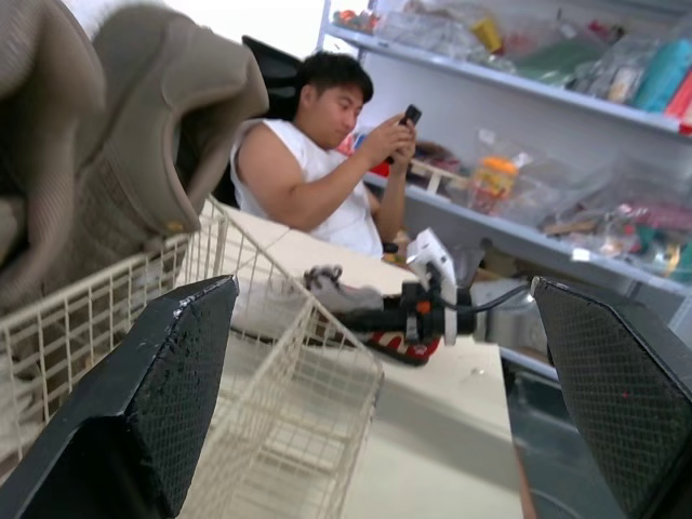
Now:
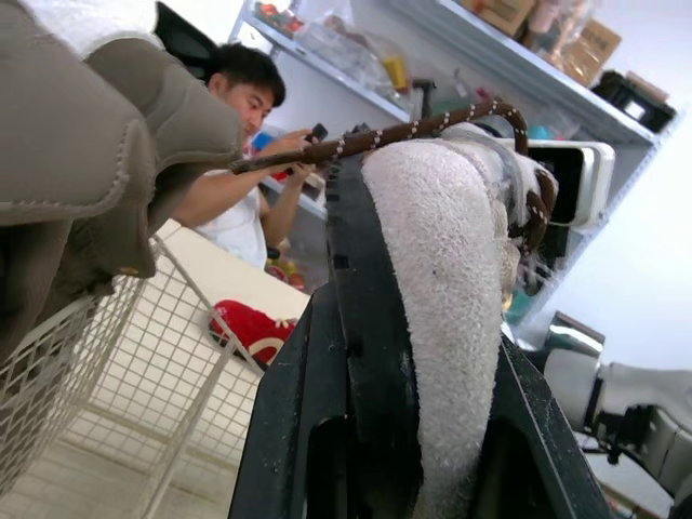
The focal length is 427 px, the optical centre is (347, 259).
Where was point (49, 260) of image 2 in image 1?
[55, 191]
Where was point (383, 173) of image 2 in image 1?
moved
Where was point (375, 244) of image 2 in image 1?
moved
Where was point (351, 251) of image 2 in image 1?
moved
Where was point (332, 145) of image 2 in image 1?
moved
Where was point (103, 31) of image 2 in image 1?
[109, 2]
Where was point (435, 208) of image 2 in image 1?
moved
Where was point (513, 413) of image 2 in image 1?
on the gripper
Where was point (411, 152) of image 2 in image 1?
moved
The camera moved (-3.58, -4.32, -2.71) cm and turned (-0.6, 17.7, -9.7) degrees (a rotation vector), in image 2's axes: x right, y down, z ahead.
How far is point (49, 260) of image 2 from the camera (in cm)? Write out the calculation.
Match in image 1: (55, 191)
Lens distortion: small
With the camera's turn undone = (55, 191) rotated by (0.6, -17.7, 9.7) degrees = (-177, 85)
Shift in x = -177 - 49 = -226 px
Pixels from centre = -177 - 347 = -524 px
Depth = (focal length * move right - pixels from centre * move ahead) / shift = (427 * (-3.58) - (-524) * (-2.71)) / (-226) = (-1528.66 - 1420.04) / (-226) = -2948.7 / (-226) = 13.0 cm
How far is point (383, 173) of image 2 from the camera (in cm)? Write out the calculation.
Match in image 1: it moved, so can't triangulate
Depth by eye: about 7.6 cm
